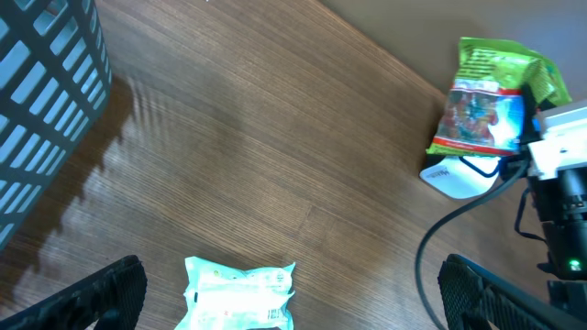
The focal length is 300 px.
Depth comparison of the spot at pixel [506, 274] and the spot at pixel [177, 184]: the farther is the spot at pixel [506, 274].
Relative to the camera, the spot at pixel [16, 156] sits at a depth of 0.22 metres.
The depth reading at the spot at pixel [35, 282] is 0.29 metres.
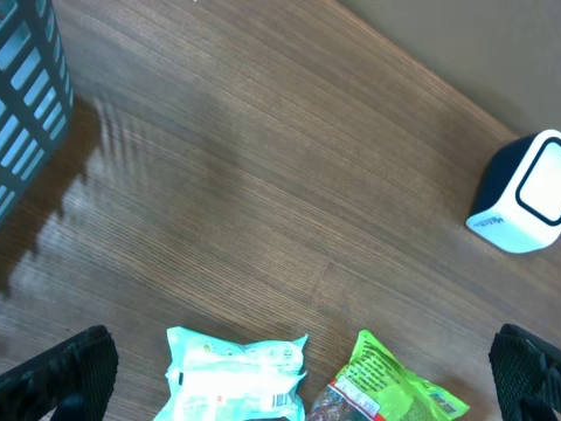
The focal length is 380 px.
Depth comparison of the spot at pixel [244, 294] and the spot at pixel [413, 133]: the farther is the spot at pixel [413, 133].
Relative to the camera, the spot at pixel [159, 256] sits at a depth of 0.35 metres.
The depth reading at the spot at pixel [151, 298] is 0.34 metres.
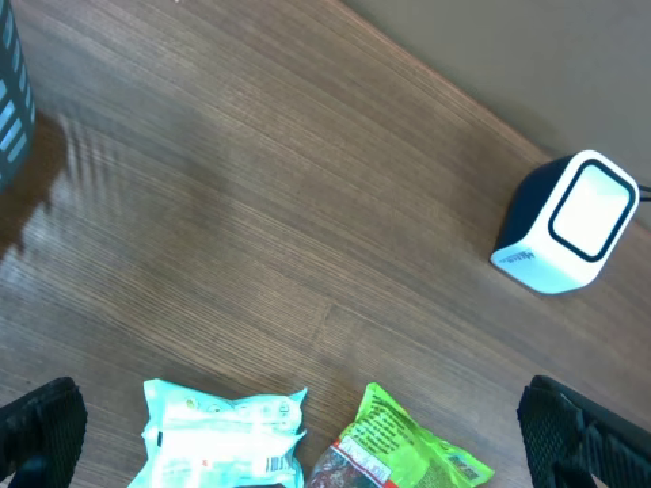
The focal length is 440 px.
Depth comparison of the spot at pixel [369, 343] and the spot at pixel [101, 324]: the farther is the spot at pixel [369, 343].
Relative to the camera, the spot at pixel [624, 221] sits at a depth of 0.43 metres.
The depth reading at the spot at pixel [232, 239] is 0.37 metres.
